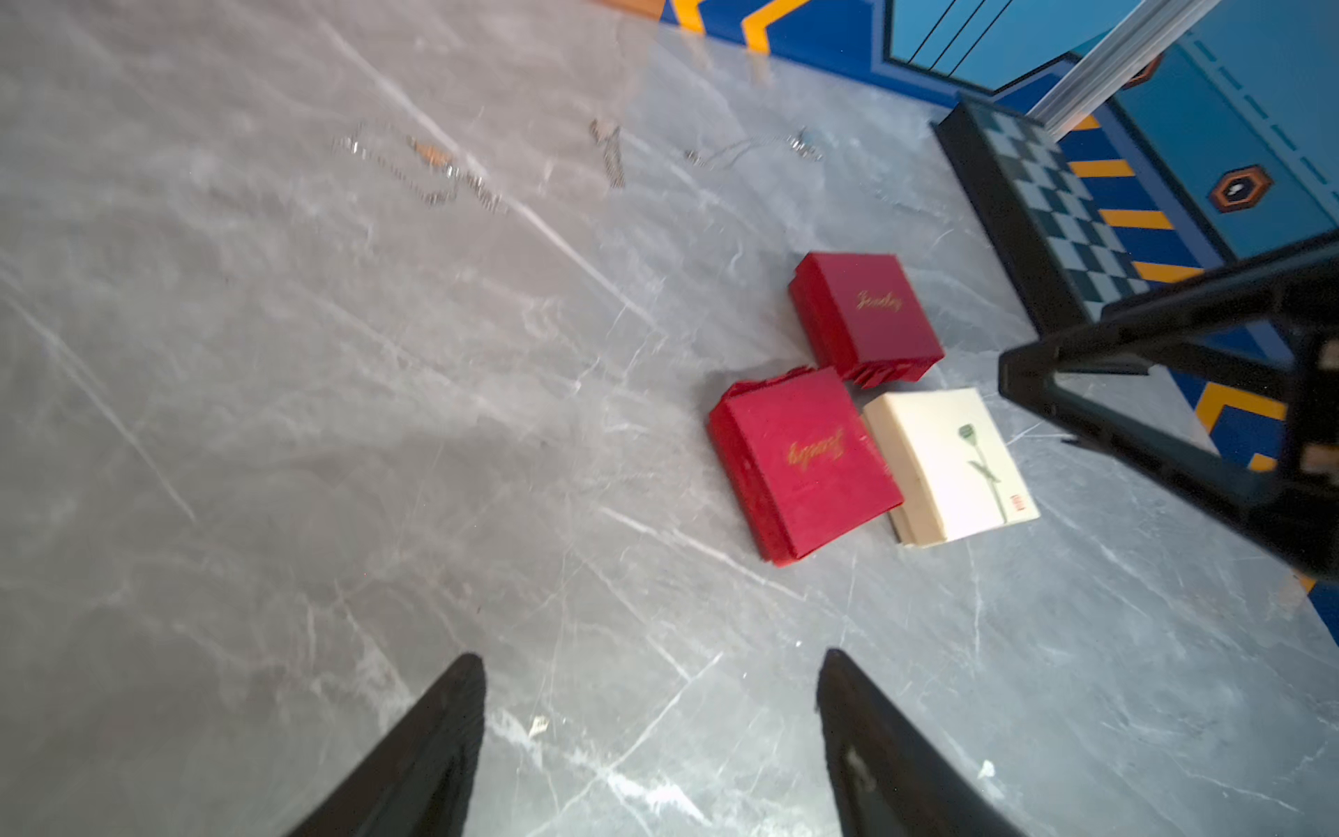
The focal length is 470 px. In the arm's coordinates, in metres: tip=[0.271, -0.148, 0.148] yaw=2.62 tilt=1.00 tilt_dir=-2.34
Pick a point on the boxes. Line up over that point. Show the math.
Boxes: at (803, 463)
Where the gripper would land: (548, 675)
Gap right in the image ≈ 0.121 m
Gap up in the image ≈ 0.095 m
Image right, in the arm's axes = (cos(yaw), sin(yaw)) = (cos(2.62), sin(2.62)) = (-0.867, 0.498)
Image up, in the arm's axes = (-sin(yaw), cos(yaw)) = (-0.498, -0.867)
Move = gap right × image right + gap up × image up = 0.121 × (-0.867, 0.498) + 0.095 × (-0.498, -0.867) = (-0.152, -0.022) m
Goal = tip + move = (0.271, -0.148) + (-0.152, -0.022) = (0.119, -0.170) m
Distance to move = √((-0.152)² + (-0.022)²) = 0.154 m
Already lined up (within 0.02 m)? 0.154 ≥ 0.02, so no
